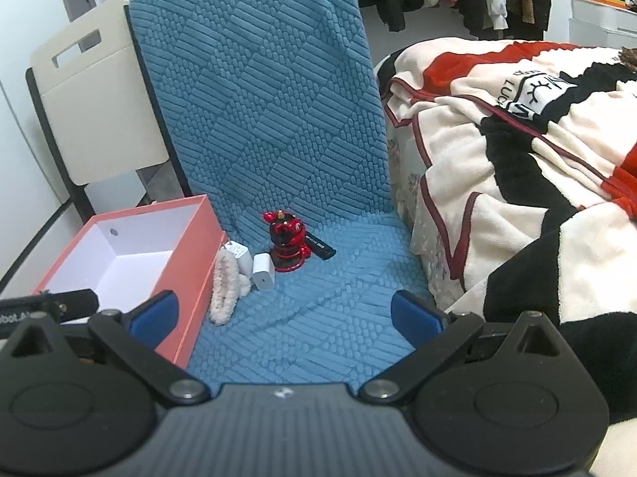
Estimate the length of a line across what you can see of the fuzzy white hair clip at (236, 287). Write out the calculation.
Real size: about 6.0 cm
Edge pixels: (213, 284), (250, 289)
Size in pixels = sqrt((250 - 213)^2 + (289 - 284)^2) = 37 px
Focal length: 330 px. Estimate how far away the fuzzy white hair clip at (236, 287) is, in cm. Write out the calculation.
Distance = focal length * real size / size in pixels = 330 * 6.0 / 37 = 53.5 cm
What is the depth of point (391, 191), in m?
0.581
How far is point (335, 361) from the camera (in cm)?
38.6
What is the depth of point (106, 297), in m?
0.600
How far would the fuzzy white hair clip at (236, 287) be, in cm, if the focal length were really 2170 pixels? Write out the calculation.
Distance = focal length * real size / size in pixels = 2170 * 6.0 / 37 = 351.9 cm
